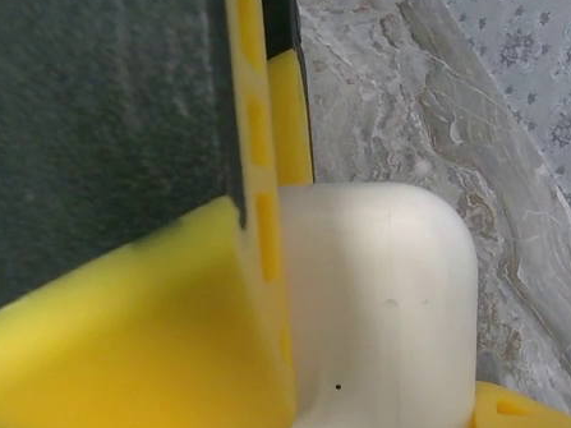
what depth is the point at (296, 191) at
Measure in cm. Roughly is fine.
8 cm
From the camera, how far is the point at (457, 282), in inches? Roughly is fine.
3 in
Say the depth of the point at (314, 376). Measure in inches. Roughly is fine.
3 in
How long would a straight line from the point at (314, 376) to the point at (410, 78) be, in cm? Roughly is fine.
50 cm
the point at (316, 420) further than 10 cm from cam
no
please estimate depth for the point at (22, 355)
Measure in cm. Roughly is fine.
4 cm
